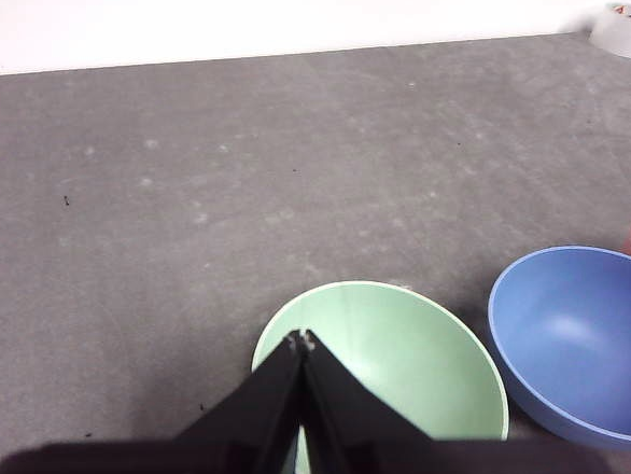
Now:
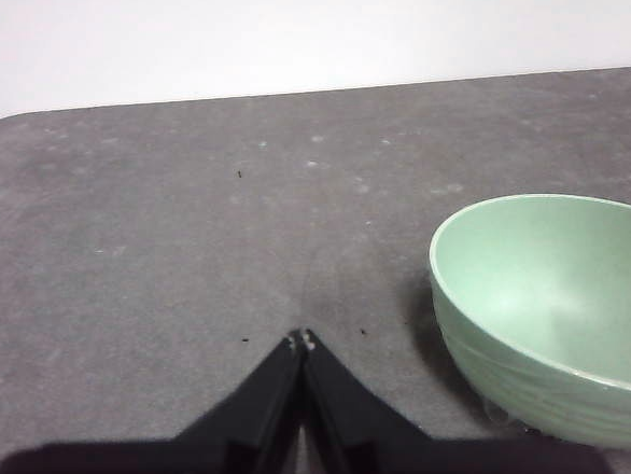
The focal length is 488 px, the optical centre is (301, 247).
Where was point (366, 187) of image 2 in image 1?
[204, 216]
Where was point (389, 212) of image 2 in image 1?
[226, 250]
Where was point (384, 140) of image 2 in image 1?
[222, 146]
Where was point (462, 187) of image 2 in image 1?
[293, 213]
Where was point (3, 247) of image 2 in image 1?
out of view
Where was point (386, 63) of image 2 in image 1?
[221, 35]
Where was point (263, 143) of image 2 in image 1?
[90, 151]
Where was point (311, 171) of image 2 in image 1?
[147, 194]
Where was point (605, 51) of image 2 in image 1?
[427, 26]
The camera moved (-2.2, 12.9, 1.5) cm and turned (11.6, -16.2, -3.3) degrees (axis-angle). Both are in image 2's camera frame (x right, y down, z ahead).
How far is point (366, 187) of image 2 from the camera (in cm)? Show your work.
Match in image 1: (204, 216)
Lens distortion: small
Without the rotation = (204, 216) rotated by (-11.6, 16.2, 3.3) degrees = (343, 314)
Disparity in y = 314 - 187 = 127 px
Pixels from centre = 314 - 247 = 67 px
Depth = (focal length * move down - pixels from centre * move ahead) / disparity = (488 * 12.9 - 67 * 1.5) / 127 = (6295.2 - 100.5) / 127 = 6194.7 / 127 = 48.8 cm
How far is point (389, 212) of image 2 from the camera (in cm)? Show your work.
Match in image 1: (226, 250)
Lens distortion: small
Without the rotation = (226, 250) rotated by (-11.6, 16.2, 3.3) degrees = (362, 350)
Disparity in y = 350 - 212 = 138 px
Pixels from centre = 350 - 247 = 103 px
Depth = (focal length * move down - pixels from centre * move ahead) / disparity = (488 * 12.9 - 103 * 1.5) / 138 = (6295.2 - 154.5) / 138 = 6140.7 / 138 = 44.5 cm
